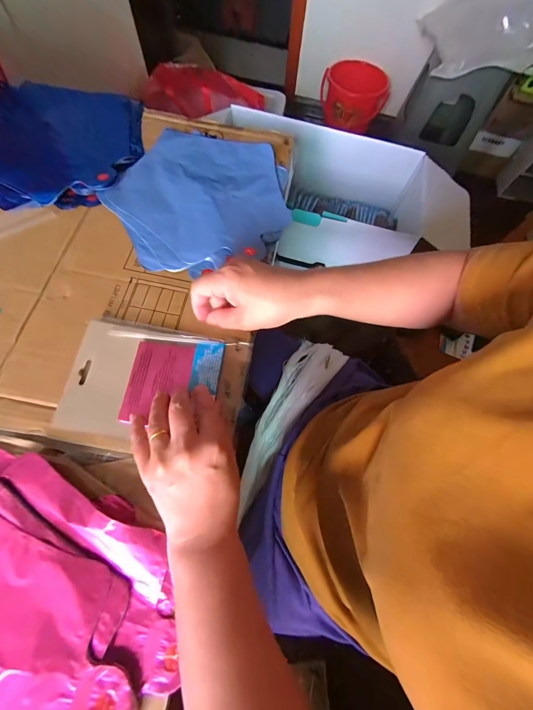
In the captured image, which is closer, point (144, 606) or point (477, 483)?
point (477, 483)

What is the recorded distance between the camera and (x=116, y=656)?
0.700 ft

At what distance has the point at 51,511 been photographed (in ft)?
0.79

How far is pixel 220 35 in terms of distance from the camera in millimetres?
1935

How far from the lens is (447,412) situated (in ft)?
0.62

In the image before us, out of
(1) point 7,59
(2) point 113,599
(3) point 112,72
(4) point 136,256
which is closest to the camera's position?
(2) point 113,599

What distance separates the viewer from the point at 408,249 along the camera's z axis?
0.53 meters

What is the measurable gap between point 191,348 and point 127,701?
28.0 centimetres

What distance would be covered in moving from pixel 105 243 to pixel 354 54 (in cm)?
210.2

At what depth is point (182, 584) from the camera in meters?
0.20

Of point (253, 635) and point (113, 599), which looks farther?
point (113, 599)

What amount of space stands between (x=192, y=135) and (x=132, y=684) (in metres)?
0.64

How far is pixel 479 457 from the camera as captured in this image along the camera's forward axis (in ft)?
0.54

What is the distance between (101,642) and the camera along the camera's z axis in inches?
8.40

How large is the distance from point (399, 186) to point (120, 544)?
2.838 ft

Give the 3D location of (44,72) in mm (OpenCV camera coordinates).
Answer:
(-807, -1028, 1004)

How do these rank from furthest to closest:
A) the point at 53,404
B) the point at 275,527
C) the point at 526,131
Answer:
the point at 526,131 > the point at 275,527 > the point at 53,404

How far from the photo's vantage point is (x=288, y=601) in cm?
37.7

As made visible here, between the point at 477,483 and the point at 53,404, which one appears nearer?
the point at 477,483

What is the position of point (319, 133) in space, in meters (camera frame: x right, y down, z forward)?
(0.117, -0.489, 0.608)

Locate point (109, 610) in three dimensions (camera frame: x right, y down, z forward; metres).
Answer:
(-0.126, 0.205, 0.221)

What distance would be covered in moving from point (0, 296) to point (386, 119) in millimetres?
2562

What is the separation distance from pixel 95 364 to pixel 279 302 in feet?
0.67
